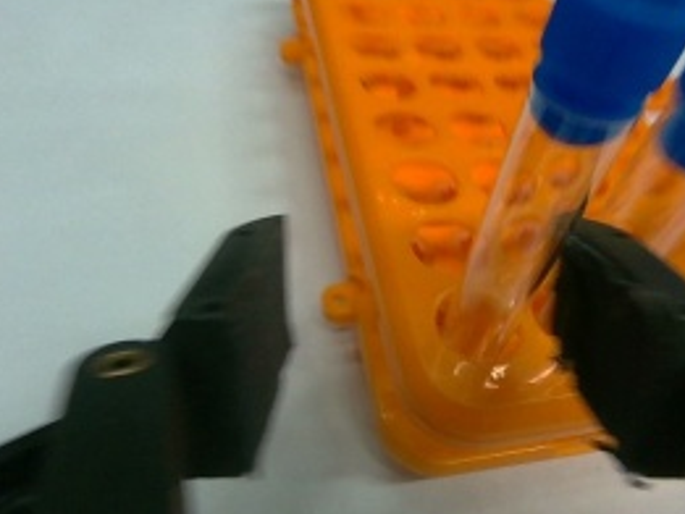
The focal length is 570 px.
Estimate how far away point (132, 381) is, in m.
0.067
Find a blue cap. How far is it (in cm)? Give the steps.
Location: (633, 1)
Endpoints: (551, 13), (678, 55)
Size in pixels = √((678 − 551)² + (55 − 13)²) = 134 px
True size ≈ 1.3 cm
Depth = focal length × true size ÷ size in pixels = 570 × 1.3 ÷ 134 = 5.5 cm
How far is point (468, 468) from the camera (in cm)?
14.3
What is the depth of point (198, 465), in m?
0.080
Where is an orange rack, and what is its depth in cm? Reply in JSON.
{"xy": [421, 1], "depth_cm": 22.5}
